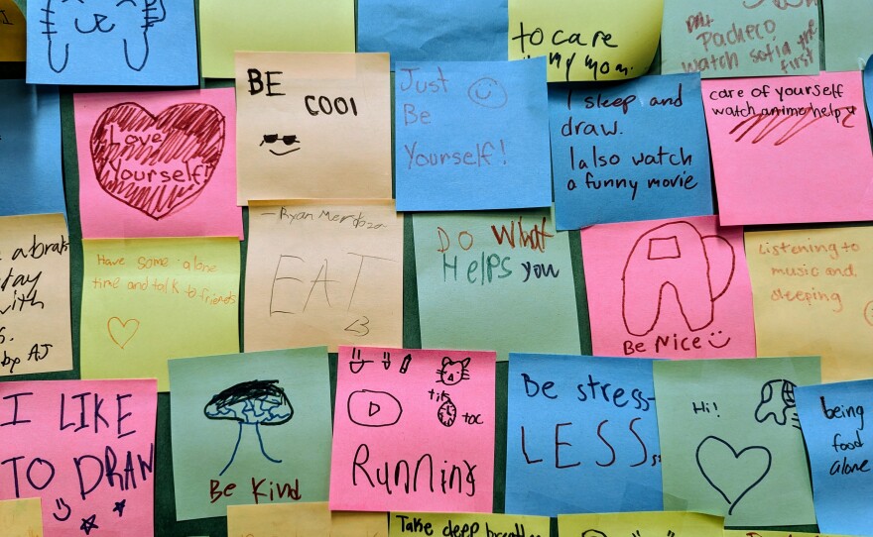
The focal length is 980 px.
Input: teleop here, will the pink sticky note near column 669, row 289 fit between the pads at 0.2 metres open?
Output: yes
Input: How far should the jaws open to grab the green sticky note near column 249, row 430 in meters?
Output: My estimate is 0.088 metres.
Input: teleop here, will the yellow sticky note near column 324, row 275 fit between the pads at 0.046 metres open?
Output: no
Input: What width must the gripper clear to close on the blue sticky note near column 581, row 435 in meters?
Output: I'd say 0.078 metres.
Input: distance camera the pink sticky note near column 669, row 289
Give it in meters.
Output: Roughly 0.465 metres.
